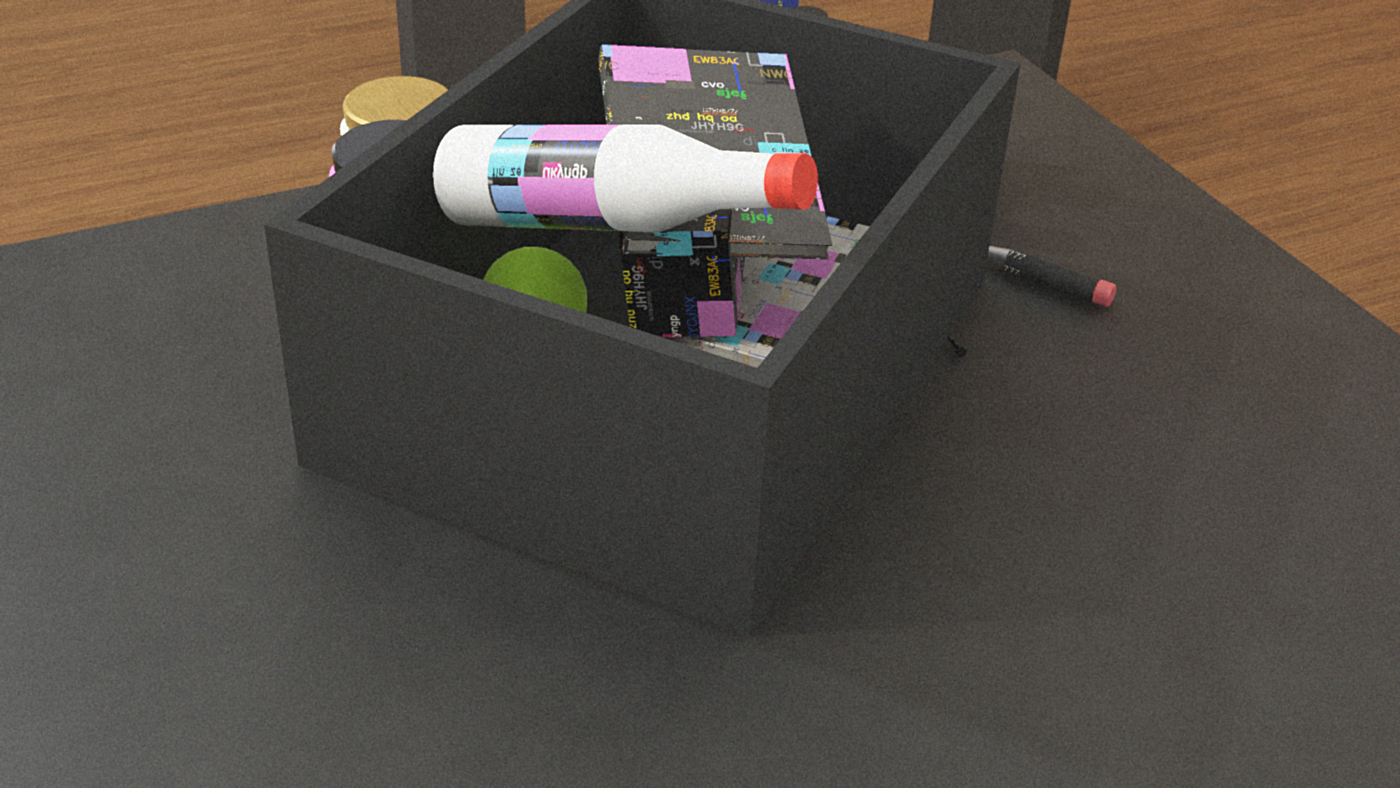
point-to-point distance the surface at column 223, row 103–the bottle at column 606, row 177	2141 millimeters
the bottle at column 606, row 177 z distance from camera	921 millimeters
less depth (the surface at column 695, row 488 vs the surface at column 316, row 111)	The surface at column 695, row 488
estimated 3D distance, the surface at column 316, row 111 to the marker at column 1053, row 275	1964 millimeters
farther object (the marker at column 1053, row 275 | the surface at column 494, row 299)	The marker at column 1053, row 275
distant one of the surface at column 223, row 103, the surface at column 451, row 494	The surface at column 223, row 103
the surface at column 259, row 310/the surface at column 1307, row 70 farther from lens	The surface at column 1307, row 70
